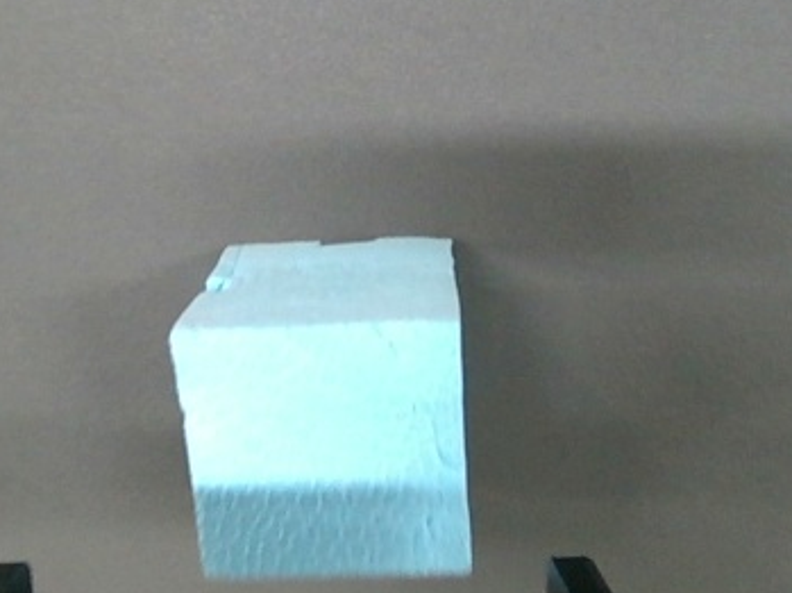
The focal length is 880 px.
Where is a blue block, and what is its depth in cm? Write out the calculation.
Pixel: (314, 353)
Edges: (185, 417), (462, 404)
Size in pixels = √((462 − 185)² + (417 − 404)²) = 277 px
Actual size ≈ 5.4 cm
Distance = focal length × actual size / size in pixels = 880 × 5.4 / 277 = 17.2 cm
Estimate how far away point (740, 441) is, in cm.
23.8
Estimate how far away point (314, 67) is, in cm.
21.4
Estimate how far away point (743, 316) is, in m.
0.23
